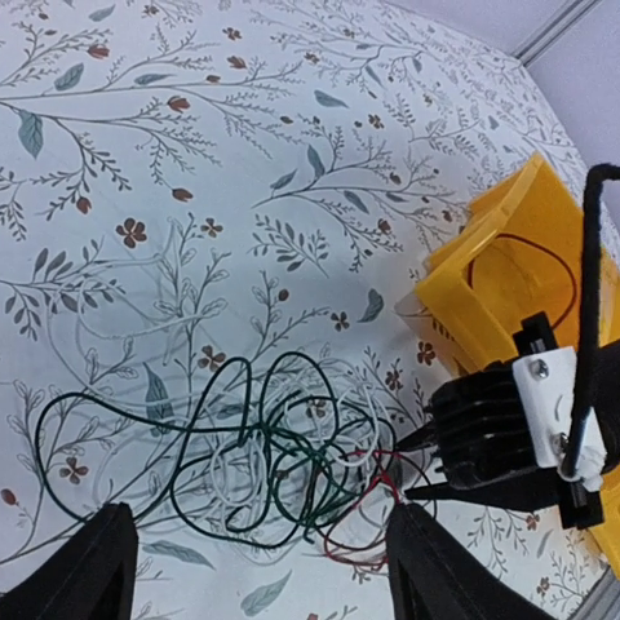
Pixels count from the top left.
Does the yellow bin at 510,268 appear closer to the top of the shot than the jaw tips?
Yes.
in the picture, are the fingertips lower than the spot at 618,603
No.
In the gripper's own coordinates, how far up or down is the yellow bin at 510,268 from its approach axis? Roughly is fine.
Down by 34 mm.
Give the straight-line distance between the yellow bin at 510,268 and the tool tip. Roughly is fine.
348 mm.
